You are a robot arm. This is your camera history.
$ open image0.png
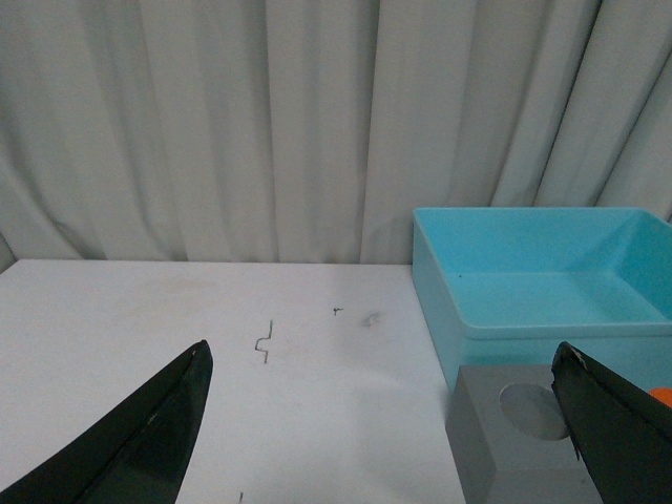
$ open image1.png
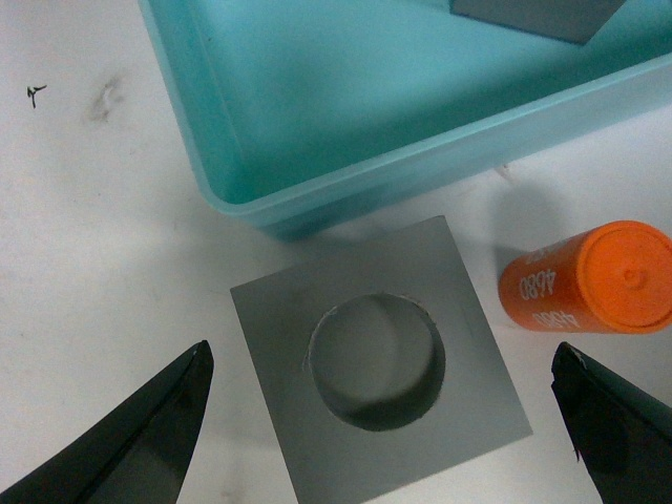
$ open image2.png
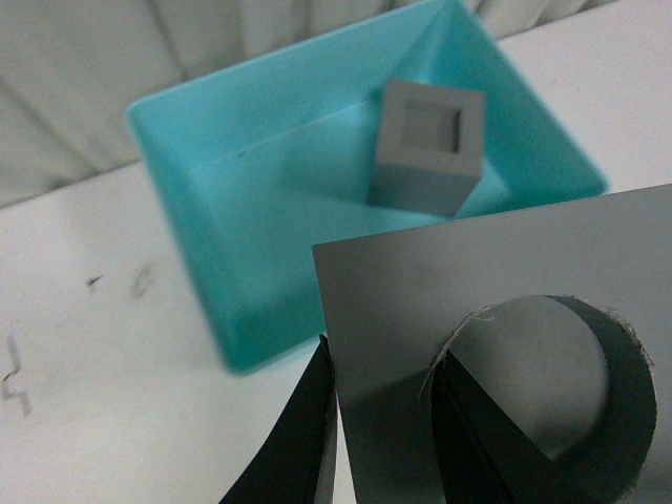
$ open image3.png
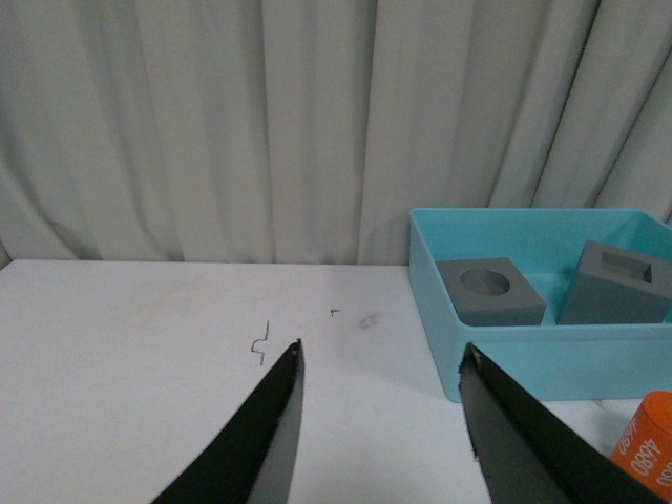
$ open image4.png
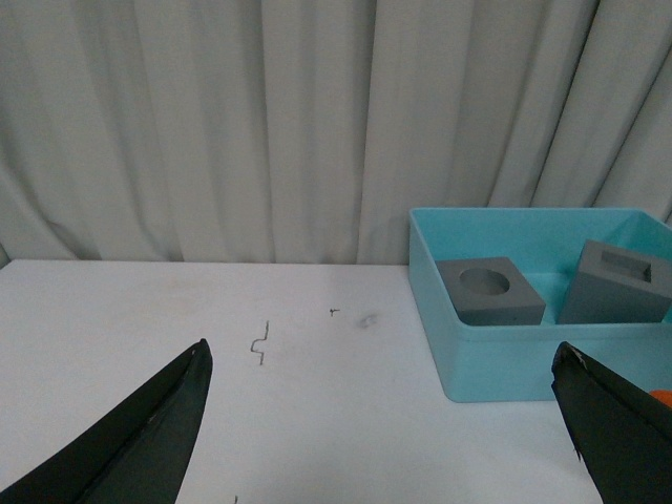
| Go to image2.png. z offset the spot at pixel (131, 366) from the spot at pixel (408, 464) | 0.27 m |
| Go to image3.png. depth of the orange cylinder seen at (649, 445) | 0.30 m |
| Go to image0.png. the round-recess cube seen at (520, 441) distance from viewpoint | 0.28 m |
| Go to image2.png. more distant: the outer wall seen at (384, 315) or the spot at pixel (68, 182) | the spot at pixel (68, 182) |
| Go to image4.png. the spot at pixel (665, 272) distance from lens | 0.45 m |
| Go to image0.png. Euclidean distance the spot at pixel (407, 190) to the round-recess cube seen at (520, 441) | 0.33 m |
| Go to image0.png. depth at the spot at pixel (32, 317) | 0.51 m |
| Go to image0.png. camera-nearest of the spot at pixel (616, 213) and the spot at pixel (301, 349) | the spot at pixel (301, 349) |
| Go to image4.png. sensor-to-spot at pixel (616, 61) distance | 0.44 m |
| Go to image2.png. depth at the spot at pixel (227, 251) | 0.39 m |
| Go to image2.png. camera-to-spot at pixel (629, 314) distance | 0.09 m |
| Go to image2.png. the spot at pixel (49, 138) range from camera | 0.34 m |
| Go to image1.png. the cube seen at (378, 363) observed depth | 0.17 m |
